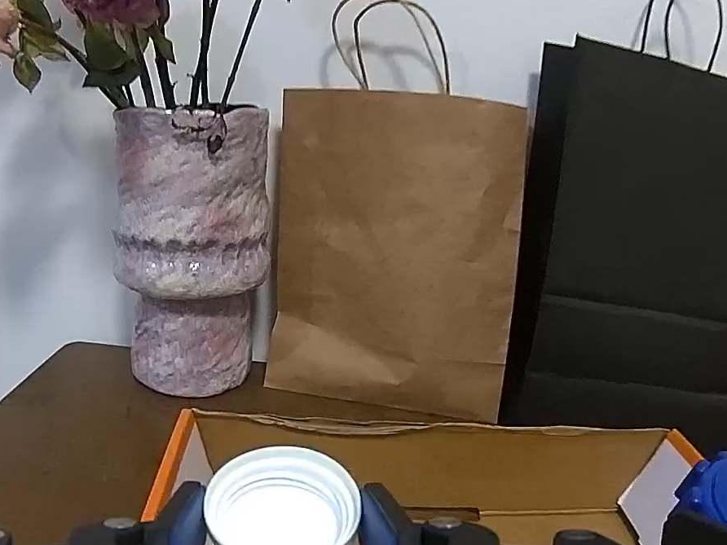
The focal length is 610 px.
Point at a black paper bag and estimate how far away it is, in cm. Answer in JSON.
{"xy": [671, 184], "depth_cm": 38.9}
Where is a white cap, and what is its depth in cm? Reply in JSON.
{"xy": [282, 511], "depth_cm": 14.3}
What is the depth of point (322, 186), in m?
0.50
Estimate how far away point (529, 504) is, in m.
0.39
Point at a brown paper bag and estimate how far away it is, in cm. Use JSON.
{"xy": [400, 191], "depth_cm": 47.8}
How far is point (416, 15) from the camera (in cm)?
47.1
